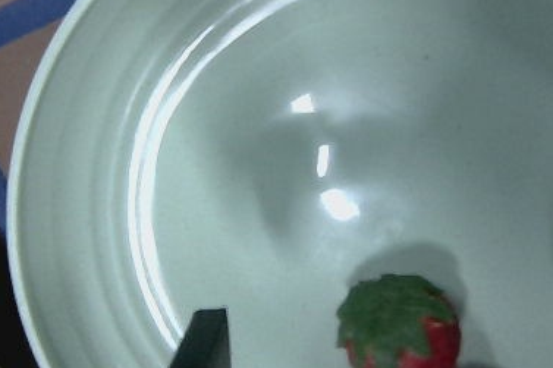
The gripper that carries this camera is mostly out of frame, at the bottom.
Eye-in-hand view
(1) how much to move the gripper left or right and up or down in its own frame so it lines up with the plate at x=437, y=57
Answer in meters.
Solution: 0.017 meters right, 0.071 meters up
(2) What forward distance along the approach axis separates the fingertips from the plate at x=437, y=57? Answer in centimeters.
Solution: Around 2.8 centimeters
